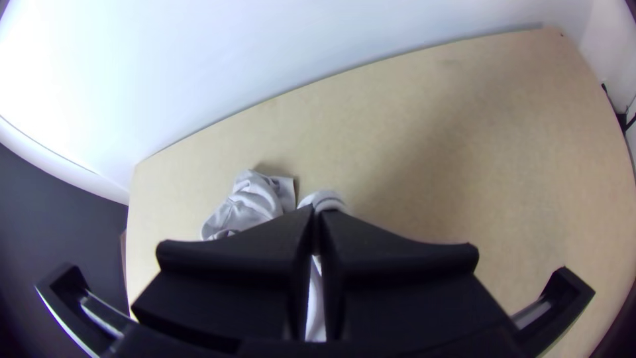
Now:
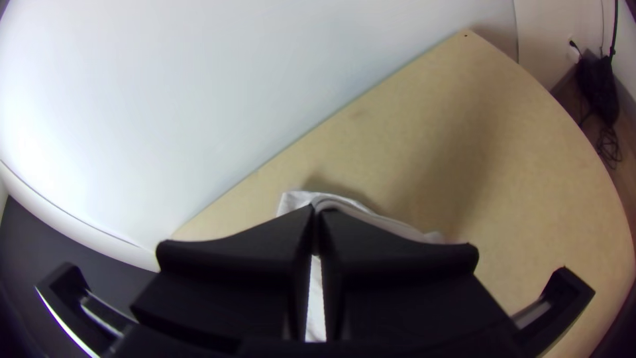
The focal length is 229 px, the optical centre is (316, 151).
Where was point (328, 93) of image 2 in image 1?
[411, 23]
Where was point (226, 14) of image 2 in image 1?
out of view
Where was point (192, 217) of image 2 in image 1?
[165, 146]
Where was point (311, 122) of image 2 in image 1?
[372, 52]
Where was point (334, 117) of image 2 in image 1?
[414, 55]
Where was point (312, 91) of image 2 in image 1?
[396, 11]
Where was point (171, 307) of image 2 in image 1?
on the gripper
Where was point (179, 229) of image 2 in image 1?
[146, 159]
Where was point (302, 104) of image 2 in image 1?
[375, 23]
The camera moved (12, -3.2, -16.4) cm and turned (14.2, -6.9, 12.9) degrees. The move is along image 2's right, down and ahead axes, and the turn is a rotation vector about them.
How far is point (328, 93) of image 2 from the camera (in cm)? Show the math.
Match in image 1: (411, 23)
Lens distortion: too large to triangulate
Estimated depth ≈ 48.3 cm
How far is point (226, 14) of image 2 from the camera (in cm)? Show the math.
Match in image 1: out of view, so can't triangulate
Estimated depth ≈ 31.4 cm
